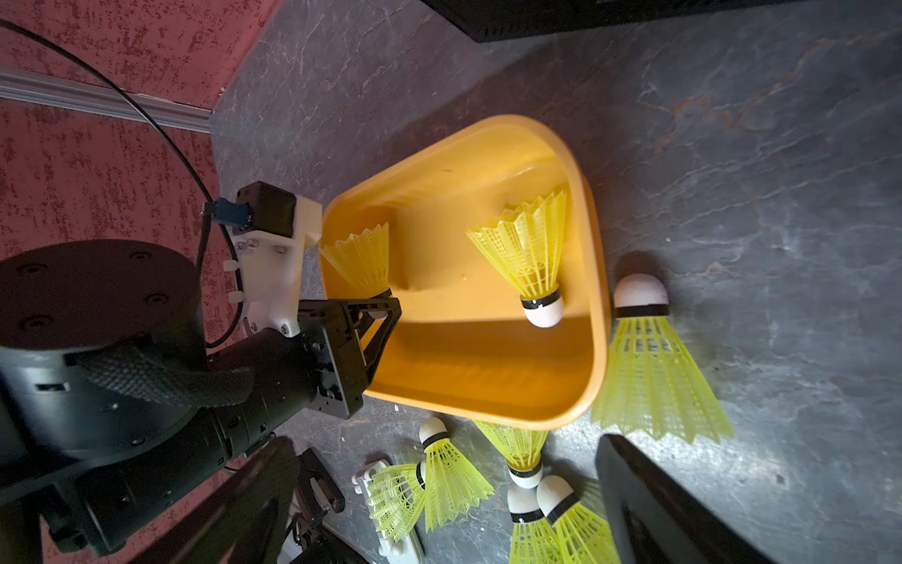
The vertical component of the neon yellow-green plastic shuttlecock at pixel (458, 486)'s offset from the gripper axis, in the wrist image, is 172 millimeters down.
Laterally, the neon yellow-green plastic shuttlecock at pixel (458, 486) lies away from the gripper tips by 10 millimeters to the right.
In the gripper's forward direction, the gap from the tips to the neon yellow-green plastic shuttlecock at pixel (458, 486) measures 98 millimeters.
